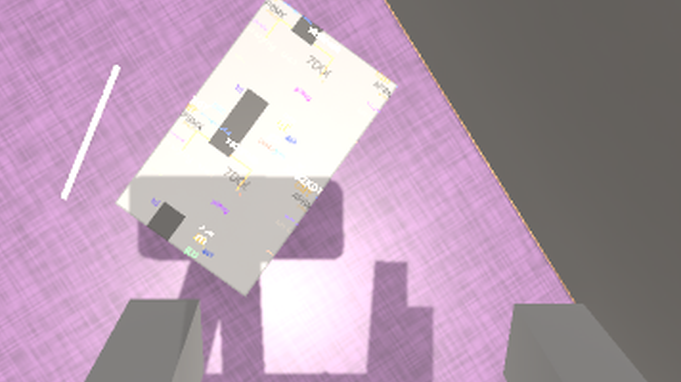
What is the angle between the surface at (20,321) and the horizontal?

0 deg

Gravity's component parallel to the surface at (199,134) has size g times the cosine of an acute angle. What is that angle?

90 deg

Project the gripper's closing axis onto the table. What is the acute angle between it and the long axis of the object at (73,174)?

69 deg

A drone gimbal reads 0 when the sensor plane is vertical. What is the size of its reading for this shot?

81 deg

